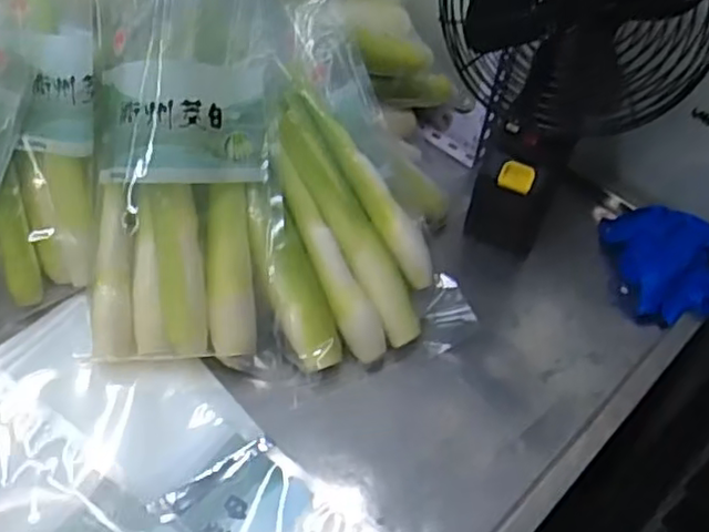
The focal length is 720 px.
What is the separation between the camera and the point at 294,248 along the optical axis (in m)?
0.632

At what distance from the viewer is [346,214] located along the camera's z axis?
2.178 feet

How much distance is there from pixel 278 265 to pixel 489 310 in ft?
0.743

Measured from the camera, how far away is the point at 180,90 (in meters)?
0.581

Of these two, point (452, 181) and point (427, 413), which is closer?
point (427, 413)

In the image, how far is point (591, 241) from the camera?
2.596ft

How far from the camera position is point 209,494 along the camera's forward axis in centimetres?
55.0

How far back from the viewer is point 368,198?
2.199 feet

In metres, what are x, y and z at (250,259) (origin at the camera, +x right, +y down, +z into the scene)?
(-0.090, -0.005, 0.625)

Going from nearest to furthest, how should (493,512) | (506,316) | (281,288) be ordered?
(493,512) → (281,288) → (506,316)

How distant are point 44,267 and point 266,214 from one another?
0.730 ft

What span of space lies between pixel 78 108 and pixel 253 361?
0.255m

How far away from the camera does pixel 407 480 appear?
0.592 meters

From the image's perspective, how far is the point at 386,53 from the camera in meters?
0.771

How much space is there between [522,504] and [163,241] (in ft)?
1.168

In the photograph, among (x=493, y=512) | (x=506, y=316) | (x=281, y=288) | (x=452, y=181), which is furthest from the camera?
(x=452, y=181)

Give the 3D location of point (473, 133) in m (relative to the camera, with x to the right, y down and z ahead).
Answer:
(0.140, -0.156, 0.855)

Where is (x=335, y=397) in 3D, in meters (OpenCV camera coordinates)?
(-0.017, 0.115, 0.630)

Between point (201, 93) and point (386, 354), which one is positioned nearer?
point (201, 93)

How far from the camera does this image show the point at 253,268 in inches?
24.61

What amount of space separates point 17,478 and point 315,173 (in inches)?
13.85

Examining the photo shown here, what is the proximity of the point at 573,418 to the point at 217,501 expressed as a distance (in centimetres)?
30.9

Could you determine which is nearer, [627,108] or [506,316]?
[627,108]
